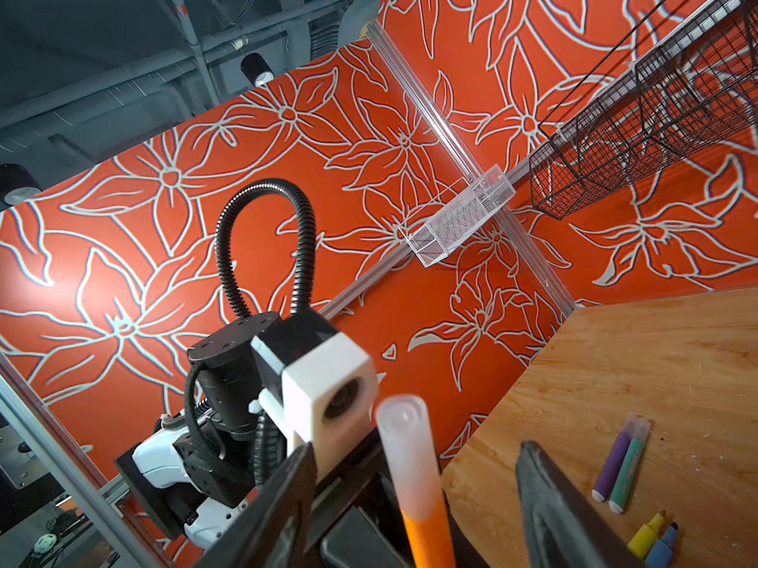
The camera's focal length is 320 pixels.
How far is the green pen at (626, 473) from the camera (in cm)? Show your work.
Real size ≈ 13.4 cm
Edge pixels: (613, 512), (645, 419)
Size in the image = sqrt((645 - 613)^2 + (512 - 419)^2) = 98 px
Depth = focal length * real size / size in the image = 320 * 13.4 / 98 = 43.8 cm
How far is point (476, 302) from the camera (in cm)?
87.5
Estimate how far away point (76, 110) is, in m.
1.863
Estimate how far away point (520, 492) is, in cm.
9.2
